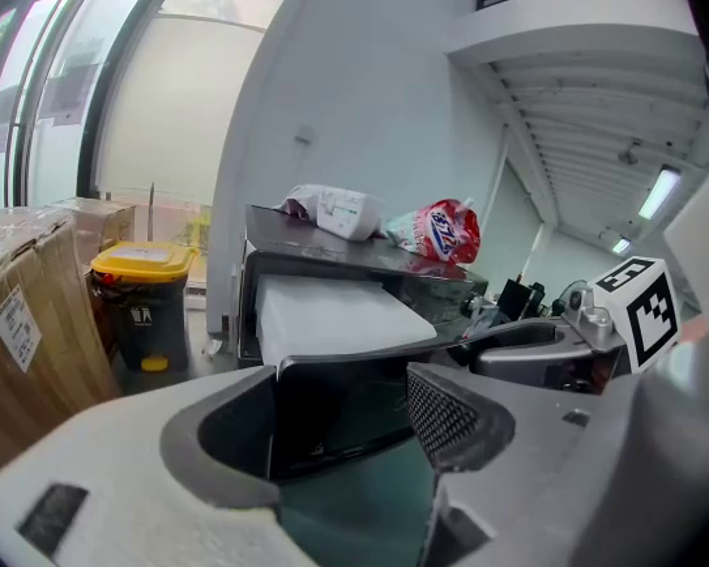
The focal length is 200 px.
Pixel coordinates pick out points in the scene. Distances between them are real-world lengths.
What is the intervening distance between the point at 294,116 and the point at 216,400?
1.167 metres

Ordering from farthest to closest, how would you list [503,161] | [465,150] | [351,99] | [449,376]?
[503,161] → [465,150] → [351,99] → [449,376]

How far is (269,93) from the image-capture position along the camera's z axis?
65.8 centimetres

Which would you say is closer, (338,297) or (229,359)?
(338,297)

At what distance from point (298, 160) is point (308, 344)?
1058mm

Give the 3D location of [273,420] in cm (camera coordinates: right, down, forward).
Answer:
(-4.1, 7.2, 8.7)

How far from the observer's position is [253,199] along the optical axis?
2.841 feet

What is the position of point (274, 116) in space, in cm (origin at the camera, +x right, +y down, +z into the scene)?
(-38.2, -81.9, 73.0)

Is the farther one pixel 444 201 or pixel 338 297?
pixel 444 201

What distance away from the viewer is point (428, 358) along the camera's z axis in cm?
11.7

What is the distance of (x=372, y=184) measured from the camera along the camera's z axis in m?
1.138

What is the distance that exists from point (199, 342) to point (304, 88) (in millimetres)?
1513

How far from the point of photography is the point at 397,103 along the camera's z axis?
96.4 cm

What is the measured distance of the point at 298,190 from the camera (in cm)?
47.6

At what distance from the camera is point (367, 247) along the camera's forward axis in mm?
376

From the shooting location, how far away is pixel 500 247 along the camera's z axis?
2672 mm

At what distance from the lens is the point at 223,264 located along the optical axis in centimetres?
91.4

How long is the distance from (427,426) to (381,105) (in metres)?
1.435

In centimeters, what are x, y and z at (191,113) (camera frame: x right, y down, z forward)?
(-92.4, -97.2, 66.8)

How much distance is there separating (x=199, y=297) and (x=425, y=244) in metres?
1.415

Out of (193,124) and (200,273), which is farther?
(200,273)

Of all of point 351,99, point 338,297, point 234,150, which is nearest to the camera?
point 338,297

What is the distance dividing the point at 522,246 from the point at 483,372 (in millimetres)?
4645
